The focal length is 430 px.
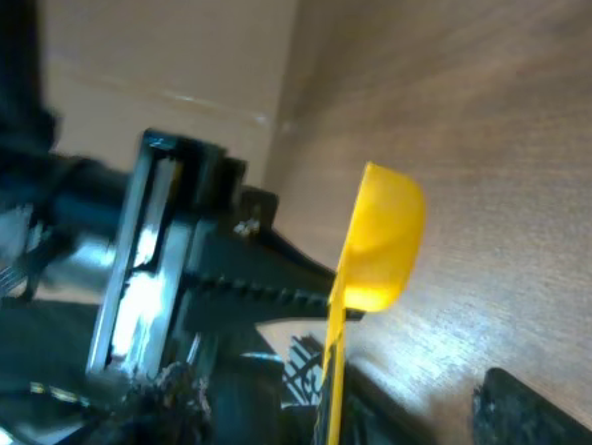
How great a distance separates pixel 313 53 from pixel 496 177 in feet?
1.69

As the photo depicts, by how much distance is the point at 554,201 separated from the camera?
256 mm

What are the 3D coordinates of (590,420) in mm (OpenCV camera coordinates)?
(158, 106, 213)

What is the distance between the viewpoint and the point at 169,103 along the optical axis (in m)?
0.83

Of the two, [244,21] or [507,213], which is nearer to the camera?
[507,213]

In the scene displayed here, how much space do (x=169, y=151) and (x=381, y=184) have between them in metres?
0.08

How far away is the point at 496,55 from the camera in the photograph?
1.069 ft

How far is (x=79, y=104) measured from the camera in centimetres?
79.1

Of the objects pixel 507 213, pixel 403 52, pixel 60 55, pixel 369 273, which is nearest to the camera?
pixel 369 273

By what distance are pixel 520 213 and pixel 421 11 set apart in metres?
0.27

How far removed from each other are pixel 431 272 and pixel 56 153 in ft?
0.92

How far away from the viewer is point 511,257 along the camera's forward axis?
28.1 cm

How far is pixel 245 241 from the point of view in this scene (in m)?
0.17

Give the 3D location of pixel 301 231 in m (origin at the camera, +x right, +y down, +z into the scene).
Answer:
(0.010, 0.013, 0.652)

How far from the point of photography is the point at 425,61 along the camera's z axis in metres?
0.42

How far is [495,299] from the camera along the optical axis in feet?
0.94

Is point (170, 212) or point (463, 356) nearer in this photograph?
point (170, 212)

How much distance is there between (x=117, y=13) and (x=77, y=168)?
0.73m

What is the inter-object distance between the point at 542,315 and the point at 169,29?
31.37 inches

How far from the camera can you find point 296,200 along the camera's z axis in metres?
0.69

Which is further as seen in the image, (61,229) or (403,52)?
(403,52)

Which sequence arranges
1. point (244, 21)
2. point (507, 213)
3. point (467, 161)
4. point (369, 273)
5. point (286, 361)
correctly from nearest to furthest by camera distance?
point (369, 273)
point (507, 213)
point (467, 161)
point (286, 361)
point (244, 21)

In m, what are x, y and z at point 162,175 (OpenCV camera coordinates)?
(-0.050, -0.018, 0.170)
